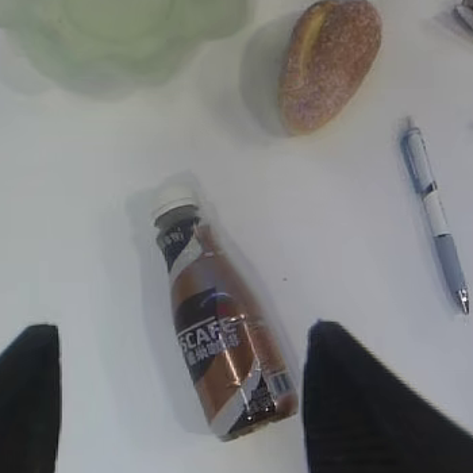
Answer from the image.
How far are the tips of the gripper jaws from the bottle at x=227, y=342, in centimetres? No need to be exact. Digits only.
29
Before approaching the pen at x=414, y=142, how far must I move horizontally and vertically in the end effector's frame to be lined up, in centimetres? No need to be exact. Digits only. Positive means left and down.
(-18, 7)
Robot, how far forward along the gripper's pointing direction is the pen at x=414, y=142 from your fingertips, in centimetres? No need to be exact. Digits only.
37
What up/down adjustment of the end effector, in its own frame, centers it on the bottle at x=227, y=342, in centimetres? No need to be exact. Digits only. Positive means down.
15
